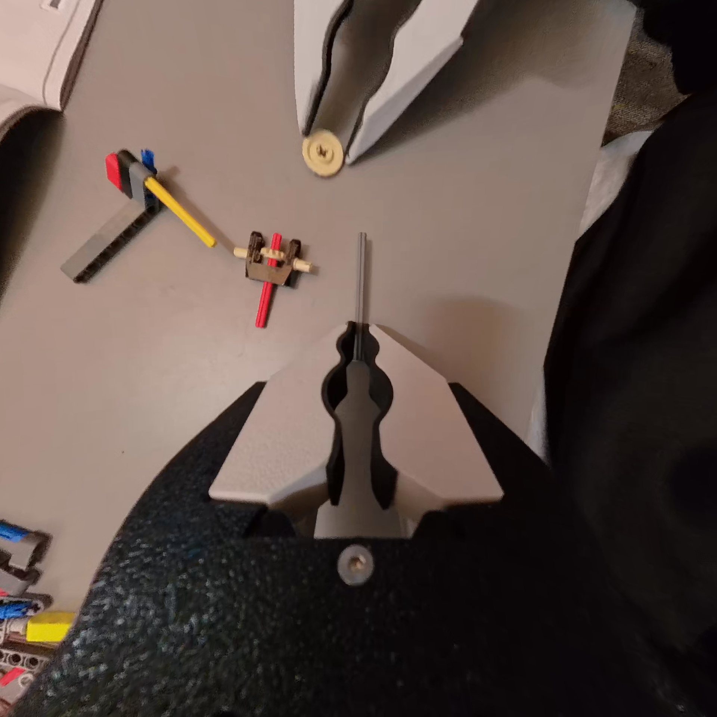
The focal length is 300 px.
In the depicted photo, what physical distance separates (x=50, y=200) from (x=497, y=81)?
24.1 centimetres

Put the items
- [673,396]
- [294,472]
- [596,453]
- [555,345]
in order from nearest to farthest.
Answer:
[294,472] → [673,396] → [596,453] → [555,345]

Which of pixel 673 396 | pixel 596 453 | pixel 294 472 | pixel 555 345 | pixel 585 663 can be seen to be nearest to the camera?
pixel 585 663

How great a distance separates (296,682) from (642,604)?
8.56 inches

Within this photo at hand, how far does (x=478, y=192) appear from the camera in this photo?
0.536 ft

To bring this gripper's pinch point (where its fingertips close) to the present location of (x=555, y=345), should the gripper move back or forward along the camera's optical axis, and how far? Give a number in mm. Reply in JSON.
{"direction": "forward", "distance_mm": 29}

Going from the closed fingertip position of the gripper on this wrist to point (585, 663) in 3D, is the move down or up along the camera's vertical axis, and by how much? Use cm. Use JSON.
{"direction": "down", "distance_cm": 5.5}

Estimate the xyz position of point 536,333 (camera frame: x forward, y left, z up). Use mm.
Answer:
(165, -98, 14)

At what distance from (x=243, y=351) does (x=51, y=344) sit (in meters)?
0.094

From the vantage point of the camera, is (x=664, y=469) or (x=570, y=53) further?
(x=570, y=53)

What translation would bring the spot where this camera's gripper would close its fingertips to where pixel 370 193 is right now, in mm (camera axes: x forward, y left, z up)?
(8, -6, 73)

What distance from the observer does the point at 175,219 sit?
0.154 m

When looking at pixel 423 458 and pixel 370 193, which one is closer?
pixel 423 458

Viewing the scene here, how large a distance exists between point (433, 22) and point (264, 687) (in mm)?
191

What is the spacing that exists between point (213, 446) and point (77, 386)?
0.131 metres

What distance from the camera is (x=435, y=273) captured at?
0.533ft

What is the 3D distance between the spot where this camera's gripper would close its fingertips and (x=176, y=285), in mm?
97

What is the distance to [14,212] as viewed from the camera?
0.150 metres

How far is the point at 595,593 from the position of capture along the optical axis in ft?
0.164

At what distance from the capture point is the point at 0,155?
149mm

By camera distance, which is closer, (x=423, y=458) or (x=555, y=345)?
(x=423, y=458)

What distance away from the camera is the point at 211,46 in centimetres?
15.5

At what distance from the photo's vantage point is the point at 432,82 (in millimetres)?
161

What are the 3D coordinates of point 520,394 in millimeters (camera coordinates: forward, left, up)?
(165, -89, -20)

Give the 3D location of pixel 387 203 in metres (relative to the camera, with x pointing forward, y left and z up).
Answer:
(0.161, -0.015, 0.083)

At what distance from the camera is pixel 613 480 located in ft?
0.500

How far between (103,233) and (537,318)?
8.89 inches
